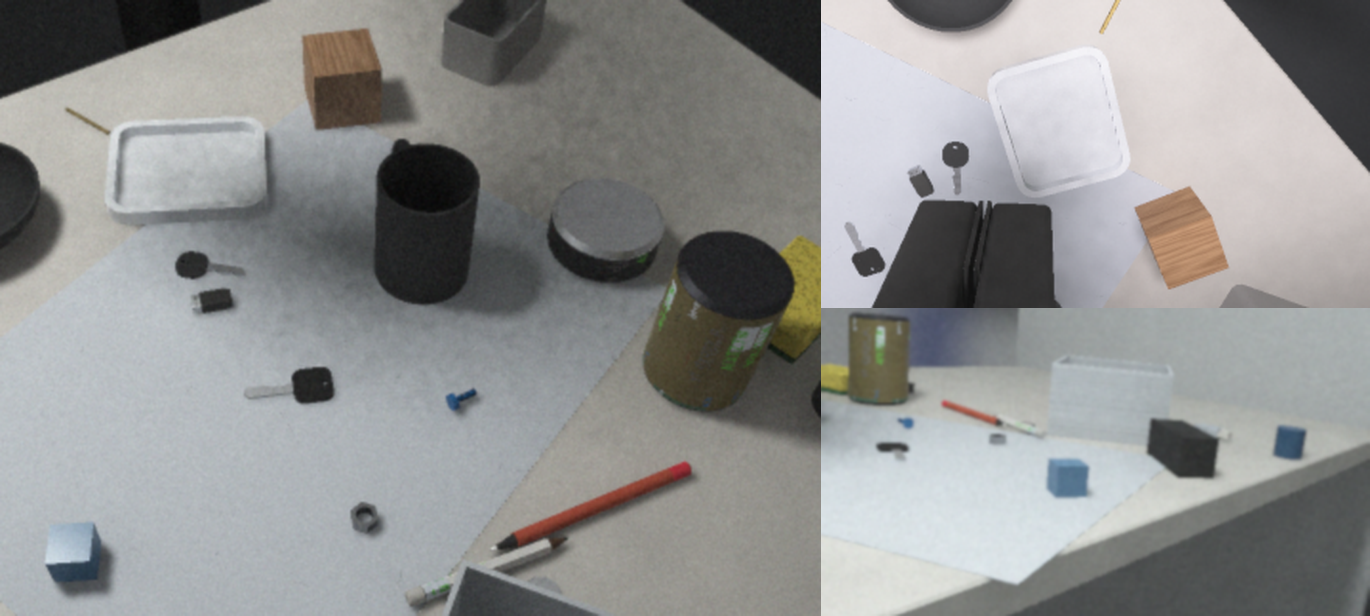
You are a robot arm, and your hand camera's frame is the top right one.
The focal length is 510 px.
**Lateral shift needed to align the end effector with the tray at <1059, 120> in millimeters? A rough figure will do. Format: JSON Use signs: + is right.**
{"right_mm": 29}

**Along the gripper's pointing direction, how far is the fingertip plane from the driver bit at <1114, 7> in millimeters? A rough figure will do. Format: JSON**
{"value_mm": 334}

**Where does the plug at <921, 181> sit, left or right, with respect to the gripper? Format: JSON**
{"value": "left"}

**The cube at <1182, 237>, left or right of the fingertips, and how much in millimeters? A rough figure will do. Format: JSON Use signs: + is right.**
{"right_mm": 134}

